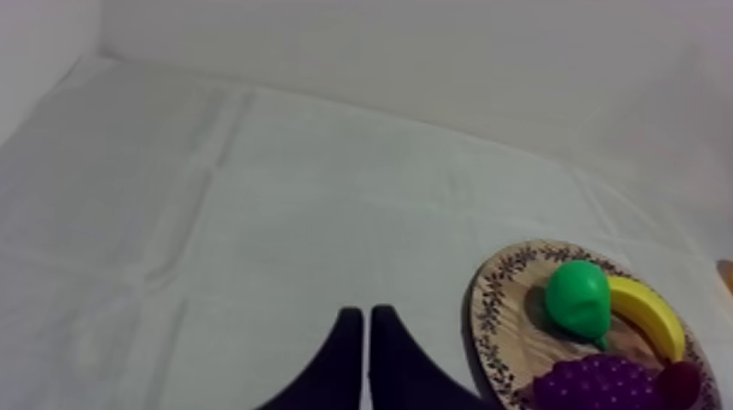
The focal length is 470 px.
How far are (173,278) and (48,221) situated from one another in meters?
0.137

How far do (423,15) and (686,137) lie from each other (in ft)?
1.856

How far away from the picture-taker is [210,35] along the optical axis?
618 mm

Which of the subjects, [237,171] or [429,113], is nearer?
[237,171]

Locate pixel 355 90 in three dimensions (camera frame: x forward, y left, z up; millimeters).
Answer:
(676, 16, 169)

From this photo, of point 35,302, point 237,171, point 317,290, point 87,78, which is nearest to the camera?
point 35,302

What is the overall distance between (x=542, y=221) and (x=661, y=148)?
0.396 metres

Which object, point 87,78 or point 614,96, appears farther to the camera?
point 614,96

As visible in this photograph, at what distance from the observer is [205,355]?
293 millimetres

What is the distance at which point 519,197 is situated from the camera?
1.969 ft

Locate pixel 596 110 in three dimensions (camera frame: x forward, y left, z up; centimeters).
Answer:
(70.2, -38.6, 16.1)

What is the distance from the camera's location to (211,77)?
2.101 ft

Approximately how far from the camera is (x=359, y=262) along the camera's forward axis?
0.418 m

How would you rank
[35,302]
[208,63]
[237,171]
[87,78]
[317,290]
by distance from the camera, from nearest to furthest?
[35,302], [317,290], [237,171], [87,78], [208,63]

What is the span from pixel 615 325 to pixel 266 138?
0.457 m

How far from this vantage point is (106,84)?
0.552 m

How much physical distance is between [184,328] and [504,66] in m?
0.577

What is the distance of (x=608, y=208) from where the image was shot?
0.670 meters

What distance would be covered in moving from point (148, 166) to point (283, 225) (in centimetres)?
15.9

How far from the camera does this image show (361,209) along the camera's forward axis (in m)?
0.485

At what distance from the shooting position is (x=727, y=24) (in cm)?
62.5

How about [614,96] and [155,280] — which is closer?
[155,280]

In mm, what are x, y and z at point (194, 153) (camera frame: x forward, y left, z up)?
(482, 187, 57)
